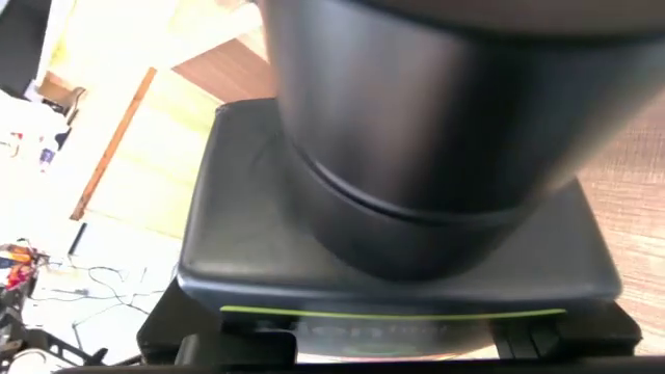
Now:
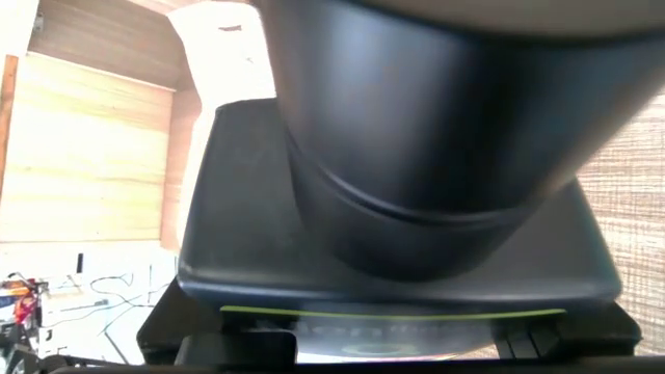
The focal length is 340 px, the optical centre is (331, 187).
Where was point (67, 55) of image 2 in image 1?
[187, 76]
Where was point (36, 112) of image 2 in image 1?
[149, 114]
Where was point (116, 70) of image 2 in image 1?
[218, 96]
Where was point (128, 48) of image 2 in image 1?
[232, 81]
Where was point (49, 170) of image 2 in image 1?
[141, 162]
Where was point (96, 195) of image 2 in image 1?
[167, 193]
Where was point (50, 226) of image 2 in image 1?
[124, 209]
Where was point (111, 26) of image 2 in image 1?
[226, 62]
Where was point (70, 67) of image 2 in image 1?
[185, 85]
